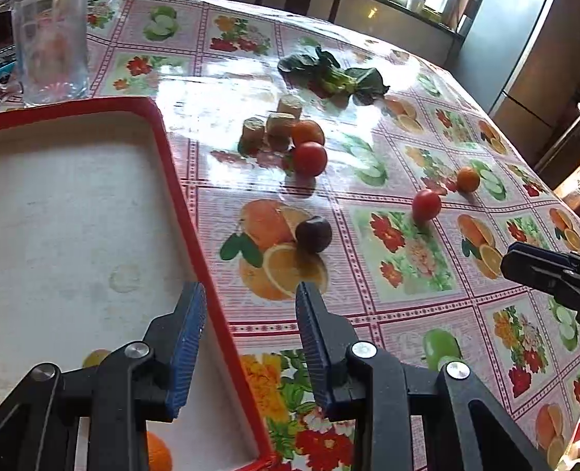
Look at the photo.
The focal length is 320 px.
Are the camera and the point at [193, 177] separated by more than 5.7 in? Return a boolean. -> True
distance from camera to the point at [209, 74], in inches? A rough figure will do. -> Roughly 14 in.
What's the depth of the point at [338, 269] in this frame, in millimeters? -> Roughly 241 mm.
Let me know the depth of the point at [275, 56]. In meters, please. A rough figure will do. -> Roughly 0.43 m.
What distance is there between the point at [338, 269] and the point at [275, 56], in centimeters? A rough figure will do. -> Roughly 35 cm.
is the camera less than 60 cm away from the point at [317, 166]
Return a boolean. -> True
